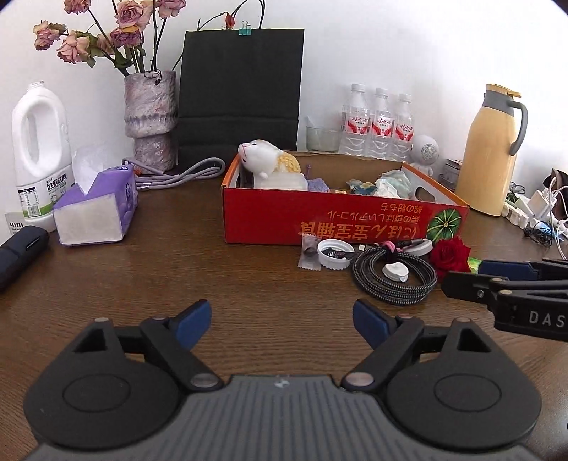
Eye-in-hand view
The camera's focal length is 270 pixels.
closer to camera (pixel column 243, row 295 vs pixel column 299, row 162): pixel column 243, row 295
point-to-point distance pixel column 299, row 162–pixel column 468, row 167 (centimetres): 39.6
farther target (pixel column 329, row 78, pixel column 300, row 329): pixel column 329, row 78
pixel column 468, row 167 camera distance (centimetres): 48.5
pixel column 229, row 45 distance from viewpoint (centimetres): 41.3
